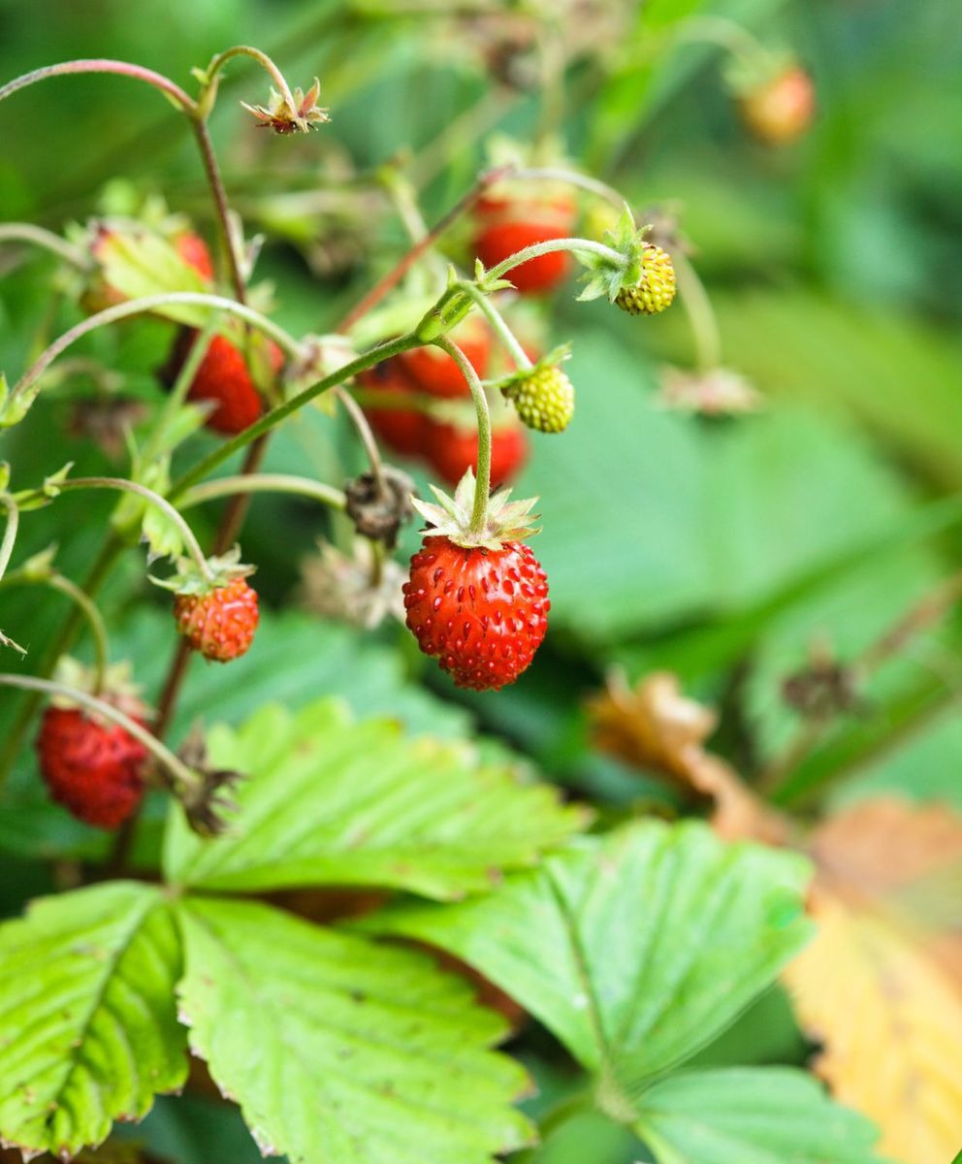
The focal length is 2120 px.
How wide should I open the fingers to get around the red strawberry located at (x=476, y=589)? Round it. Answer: 0.01 m
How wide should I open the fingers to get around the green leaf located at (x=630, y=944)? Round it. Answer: 0.03 m
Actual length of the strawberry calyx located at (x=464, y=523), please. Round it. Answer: 0.01 m
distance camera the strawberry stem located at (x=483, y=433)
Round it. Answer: 0.16 m
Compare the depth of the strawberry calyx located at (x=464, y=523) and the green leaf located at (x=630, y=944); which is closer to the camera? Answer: the strawberry calyx
